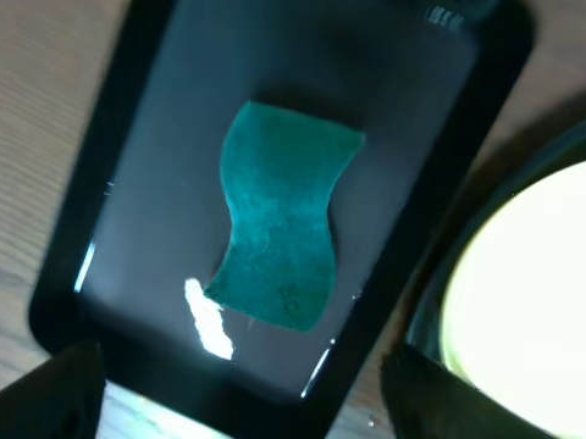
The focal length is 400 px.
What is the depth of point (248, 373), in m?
0.27
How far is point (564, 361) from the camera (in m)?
0.24
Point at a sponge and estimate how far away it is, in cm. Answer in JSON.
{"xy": [280, 232], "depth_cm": 21.7}
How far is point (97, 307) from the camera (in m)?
0.27
